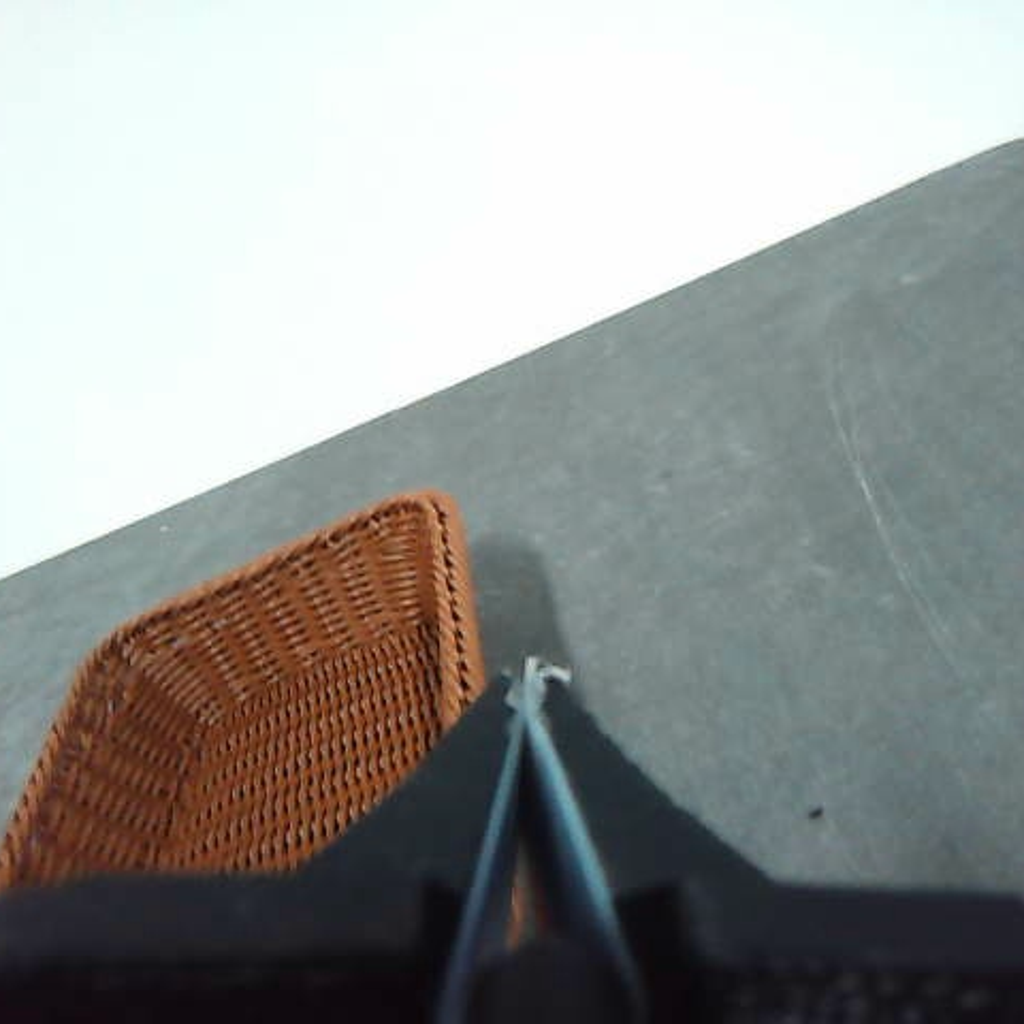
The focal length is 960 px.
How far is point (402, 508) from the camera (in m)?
0.46
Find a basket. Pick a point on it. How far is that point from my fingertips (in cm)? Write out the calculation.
Where the fingertips would meet: pixel (534, 694), depth: about 13.4 cm
Basket: pixel (261, 707), depth: about 45.6 cm
Forward = object depth - fingertip depth = 45.6 - 13.4 = 32.2 cm
Right of the fingertips: about -13.0 cm
Down from the fingertips: about 6.8 cm
Straight-line distance = sqrt(forward^2 + right^2 + down^2) = sqrt(32.2^2 + (-13.0)^2 + 6.8^2) = 35.4 cm
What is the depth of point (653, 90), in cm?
68.1
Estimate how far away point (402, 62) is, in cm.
65.6
